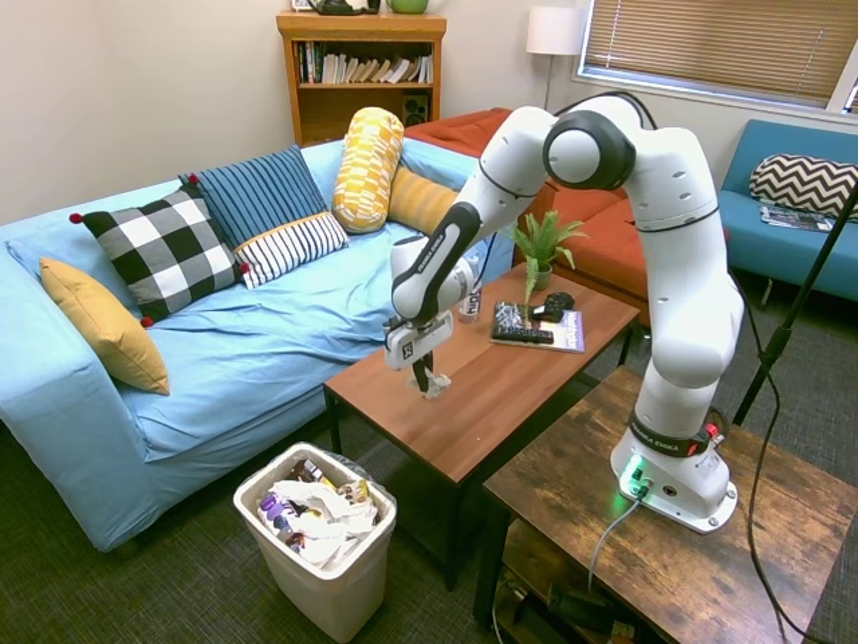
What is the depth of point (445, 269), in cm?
90.2
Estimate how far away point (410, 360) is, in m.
1.112
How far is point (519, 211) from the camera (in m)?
0.880
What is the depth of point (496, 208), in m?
0.855
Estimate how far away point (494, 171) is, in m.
0.835
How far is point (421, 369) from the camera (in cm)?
115.9
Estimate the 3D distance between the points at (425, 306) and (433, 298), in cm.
2.1
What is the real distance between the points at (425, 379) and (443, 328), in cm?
11.9
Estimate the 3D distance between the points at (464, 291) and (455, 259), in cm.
13.9
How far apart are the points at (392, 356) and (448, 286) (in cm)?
20.2
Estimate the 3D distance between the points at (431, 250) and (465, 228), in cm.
7.7
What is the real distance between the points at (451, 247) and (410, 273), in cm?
9.7
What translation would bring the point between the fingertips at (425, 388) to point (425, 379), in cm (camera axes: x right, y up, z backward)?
0.0, 2.4, 2.7
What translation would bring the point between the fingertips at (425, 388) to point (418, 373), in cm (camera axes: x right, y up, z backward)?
-1.5, 3.6, 3.0
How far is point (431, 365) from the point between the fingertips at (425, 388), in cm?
5.8
